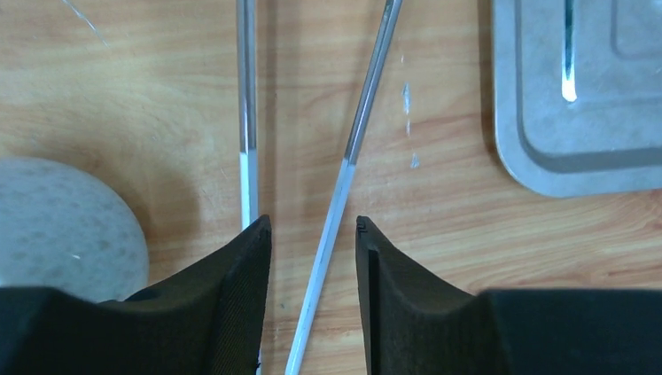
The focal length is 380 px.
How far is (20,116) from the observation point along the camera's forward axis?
0.596 feet

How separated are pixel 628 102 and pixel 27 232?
0.26 m

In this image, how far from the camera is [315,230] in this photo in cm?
19.8

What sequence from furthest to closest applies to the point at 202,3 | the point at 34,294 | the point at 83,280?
the point at 202,3, the point at 83,280, the point at 34,294

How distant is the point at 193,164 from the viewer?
189 millimetres

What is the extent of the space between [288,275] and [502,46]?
0.16m

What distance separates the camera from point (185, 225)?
195 millimetres

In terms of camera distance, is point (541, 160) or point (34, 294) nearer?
point (34, 294)

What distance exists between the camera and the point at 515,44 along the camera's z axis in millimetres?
181

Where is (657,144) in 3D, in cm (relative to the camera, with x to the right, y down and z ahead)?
(17.0, -2.3, 19.6)

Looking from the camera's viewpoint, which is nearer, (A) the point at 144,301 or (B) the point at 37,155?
(A) the point at 144,301

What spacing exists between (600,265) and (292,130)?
0.18 m

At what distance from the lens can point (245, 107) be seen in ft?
0.61

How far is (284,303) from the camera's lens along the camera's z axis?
204 mm

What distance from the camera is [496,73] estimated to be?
18.1 cm

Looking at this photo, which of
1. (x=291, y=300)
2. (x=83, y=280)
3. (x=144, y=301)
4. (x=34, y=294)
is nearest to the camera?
(x=34, y=294)

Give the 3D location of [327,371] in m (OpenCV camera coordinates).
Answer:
(-0.002, 0.101, 0.212)

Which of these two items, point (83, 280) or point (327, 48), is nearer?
point (83, 280)

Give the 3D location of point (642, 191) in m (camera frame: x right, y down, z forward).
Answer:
(0.167, 0.002, 0.202)

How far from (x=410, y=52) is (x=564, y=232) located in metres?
0.13

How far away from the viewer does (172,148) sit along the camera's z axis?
18.8cm

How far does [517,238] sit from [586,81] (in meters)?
0.09

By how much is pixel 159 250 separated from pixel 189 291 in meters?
0.13
